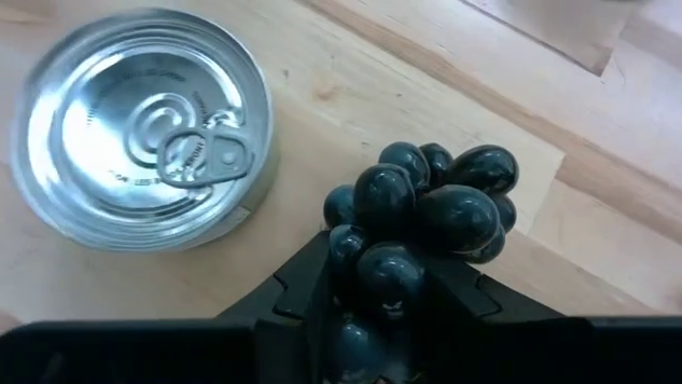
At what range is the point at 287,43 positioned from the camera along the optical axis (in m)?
0.16

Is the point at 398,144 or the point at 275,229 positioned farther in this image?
the point at 275,229

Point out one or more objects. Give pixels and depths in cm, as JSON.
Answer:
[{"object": "pull-tab lid", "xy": [148, 126], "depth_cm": 12.1}]

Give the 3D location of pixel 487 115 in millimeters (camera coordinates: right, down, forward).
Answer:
(68, -35, 161)

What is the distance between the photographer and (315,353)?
70 mm

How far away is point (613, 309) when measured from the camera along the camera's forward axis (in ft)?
0.49

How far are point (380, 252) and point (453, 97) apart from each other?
107 millimetres

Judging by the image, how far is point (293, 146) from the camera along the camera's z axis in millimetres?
155

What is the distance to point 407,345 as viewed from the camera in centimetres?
8.3

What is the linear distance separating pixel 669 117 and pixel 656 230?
55mm

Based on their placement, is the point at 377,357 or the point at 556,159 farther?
the point at 556,159

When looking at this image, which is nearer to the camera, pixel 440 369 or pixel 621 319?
pixel 621 319

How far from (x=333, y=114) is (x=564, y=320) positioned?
0.433ft

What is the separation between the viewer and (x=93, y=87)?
0.12 m

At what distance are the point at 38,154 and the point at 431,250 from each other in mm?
129

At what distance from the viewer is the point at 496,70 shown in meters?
0.17

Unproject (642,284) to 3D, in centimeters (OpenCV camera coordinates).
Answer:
(13.1, 4.0, 15.1)

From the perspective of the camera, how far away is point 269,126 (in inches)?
4.71
